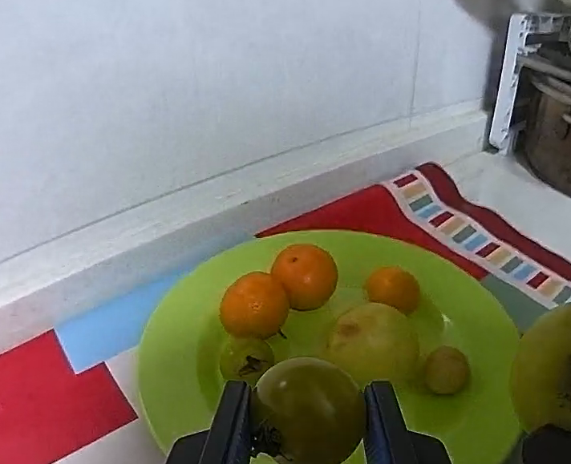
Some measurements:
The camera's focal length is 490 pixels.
**Question:** From the camera's point of view, is the small green tomato at <309, 425> or the lime-green plate at <482, 391> farther away? Reply in plain English.
**Answer:** I think the lime-green plate.

**Question:** Of point <176, 215> and the pale green apple at <374, 343>, which has the smaller depth? Reply in plain English.
**Answer:** It looks like the pale green apple at <374, 343> is nearer.

**Question:** Compared with point <48, 197>, is point <557, 119> closer to the camera?
**Answer:** Nope

**Question:** Guess how far point <119, 306> is from the lens. Answer in cm. Reply in plain English.
**Answer:** It's roughly 30.3 centimeters from the lens.

**Question:** Which is nearest the camera out of point <360, 34> and point <513, 163>? Reply in plain English.
**Answer:** Point <360, 34> is closest.

**Question:** Range to point <20, 96> in cm? Reply in plain English.
**Answer:** Around 23.3 centimeters.

**Question:** How far is it from the pale green apple at <374, 343> over to point <513, 163> in cm? Reply in plain English.
**Answer:** approx 37.8 centimeters

